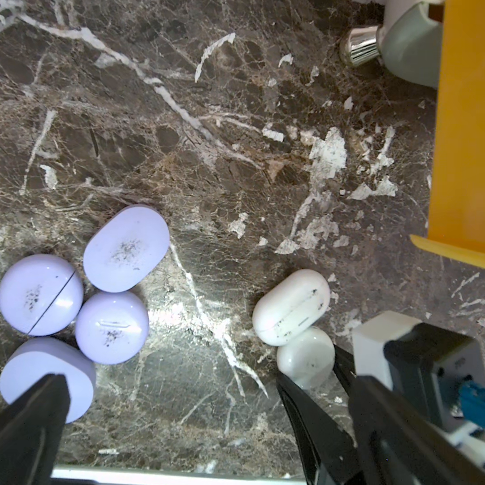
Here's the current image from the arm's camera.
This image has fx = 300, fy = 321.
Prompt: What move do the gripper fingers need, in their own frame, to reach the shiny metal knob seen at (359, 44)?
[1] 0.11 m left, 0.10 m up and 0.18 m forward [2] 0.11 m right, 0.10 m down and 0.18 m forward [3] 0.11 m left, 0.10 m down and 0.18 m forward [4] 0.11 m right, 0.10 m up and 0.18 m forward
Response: 4

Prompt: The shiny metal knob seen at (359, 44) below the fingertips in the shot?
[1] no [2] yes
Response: 1

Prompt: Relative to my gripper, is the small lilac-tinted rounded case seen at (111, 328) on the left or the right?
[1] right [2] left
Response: 2

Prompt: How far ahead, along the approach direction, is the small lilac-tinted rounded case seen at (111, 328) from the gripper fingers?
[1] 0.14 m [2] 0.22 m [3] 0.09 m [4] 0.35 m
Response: 3

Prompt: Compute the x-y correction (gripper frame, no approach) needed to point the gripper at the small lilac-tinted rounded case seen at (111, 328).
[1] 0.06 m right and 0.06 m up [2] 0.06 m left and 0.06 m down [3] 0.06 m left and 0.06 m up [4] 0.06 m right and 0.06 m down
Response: 2

